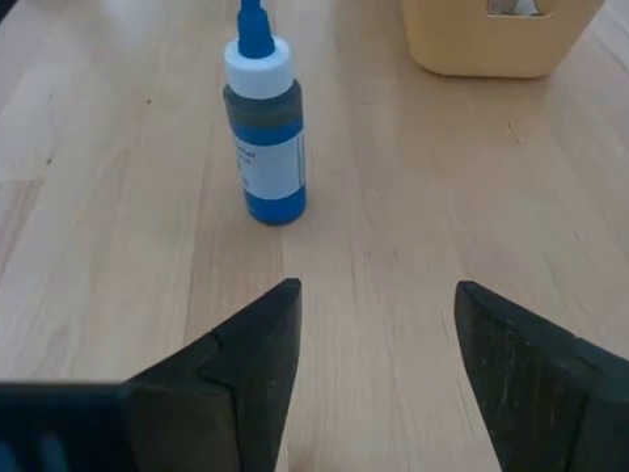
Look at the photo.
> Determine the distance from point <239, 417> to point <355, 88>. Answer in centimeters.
approximately 28.7 cm
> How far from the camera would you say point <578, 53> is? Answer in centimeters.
approximately 34.5 cm
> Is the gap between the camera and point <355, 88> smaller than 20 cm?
no
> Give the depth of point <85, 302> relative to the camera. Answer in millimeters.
approximately 208 mm
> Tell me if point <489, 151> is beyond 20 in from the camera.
no
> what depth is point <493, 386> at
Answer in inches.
approximately 3.3 in
